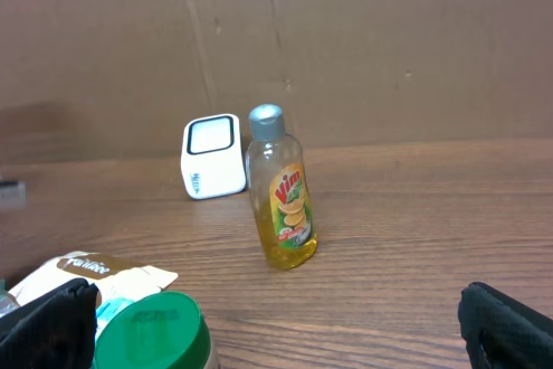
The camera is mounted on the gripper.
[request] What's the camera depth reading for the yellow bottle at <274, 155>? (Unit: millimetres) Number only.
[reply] 330
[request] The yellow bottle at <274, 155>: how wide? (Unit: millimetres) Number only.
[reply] 55
